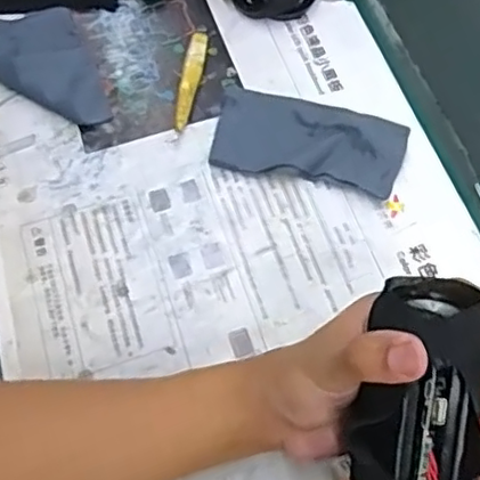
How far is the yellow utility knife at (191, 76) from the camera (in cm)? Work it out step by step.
Edge pixels: (201, 31), (178, 133)
Physical span across the line of sight ≈ 9.0 cm
Span in the image = √((201 − 178)² + (133 − 31)²) = 105 px
Focal length ≈ 700 px
Distance = focal length × physical span ÷ span in the image = 700 × 9.0 ÷ 105 = 60.0 cm
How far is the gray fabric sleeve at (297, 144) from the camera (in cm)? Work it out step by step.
Edge pixels: (216, 125), (403, 163)
Physical span across the line of sight ≈ 15.8 cm
Span in the image = √((403 − 216)² + (163 − 125)²) = 191 px
Distance = focal length × physical span ÷ span in the image = 700 × 15.8 ÷ 191 = 57.9 cm
